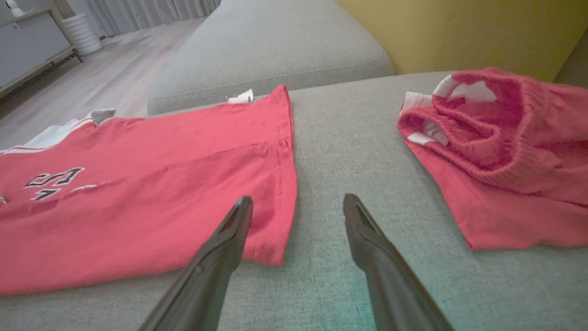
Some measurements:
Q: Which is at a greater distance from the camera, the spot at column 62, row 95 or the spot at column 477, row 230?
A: the spot at column 62, row 95
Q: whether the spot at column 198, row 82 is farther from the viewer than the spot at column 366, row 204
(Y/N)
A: Y
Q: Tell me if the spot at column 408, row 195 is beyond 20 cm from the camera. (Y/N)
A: N
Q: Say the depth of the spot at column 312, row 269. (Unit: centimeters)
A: around 13.3 cm
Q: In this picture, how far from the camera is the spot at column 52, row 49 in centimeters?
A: around 188.2 cm
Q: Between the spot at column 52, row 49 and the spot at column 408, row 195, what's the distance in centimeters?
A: around 308.5 cm
